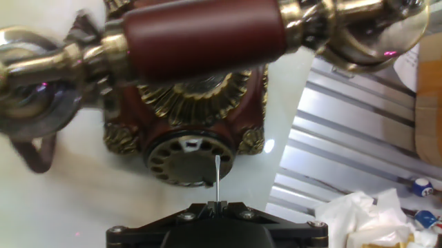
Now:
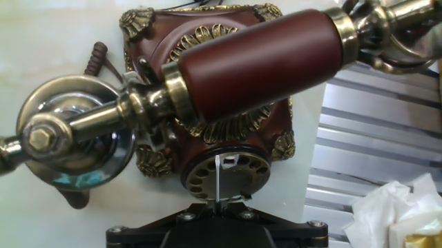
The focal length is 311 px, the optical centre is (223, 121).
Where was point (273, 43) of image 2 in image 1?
[215, 15]
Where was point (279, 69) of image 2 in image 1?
[218, 42]
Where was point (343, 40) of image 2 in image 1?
[285, 24]
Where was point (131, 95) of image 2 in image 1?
[67, 47]
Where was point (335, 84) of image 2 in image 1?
[314, 89]
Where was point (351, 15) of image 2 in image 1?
[301, 2]
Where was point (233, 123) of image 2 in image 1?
[198, 107]
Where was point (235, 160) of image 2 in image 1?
[197, 145]
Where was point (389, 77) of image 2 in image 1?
[369, 90]
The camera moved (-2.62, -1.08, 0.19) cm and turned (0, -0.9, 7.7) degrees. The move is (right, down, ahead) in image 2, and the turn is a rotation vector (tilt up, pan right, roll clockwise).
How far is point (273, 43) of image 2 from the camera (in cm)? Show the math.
In image 1: (215, 15)
Lens distortion: small
With the camera's turn undone = (215, 15) rotated by (0, 0.9, -7.7) degrees = (206, 17)
Disparity in x = 206 - 273 = -67 px
Pixels from centre = 206 - 223 = -17 px
Depth = (focal length * move right - pixels from centre * move ahead) / disparity = (311 * (-2.62) - (-17) * 0.19) / (-67) = (-814.82 - (-3.23)) / (-67) = -811.59 / (-67) = 12.1 cm
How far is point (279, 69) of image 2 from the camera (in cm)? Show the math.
In image 1: (218, 42)
Lens distortion: small
With the camera's turn undone = (218, 42) rotated by (0, 0.9, -7.7) degrees = (212, 43)
Disparity in x = 212 - 279 = -67 px
Pixels from centre = 212 - 223 = -11 px
Depth = (focal length * move right - pixels from centre * move ahead) / disparity = (311 * (-2.62) - (-11) * 0.19) / (-67) = (-814.82 - (-2.09)) / (-67) = -812.73 / (-67) = 12.1 cm
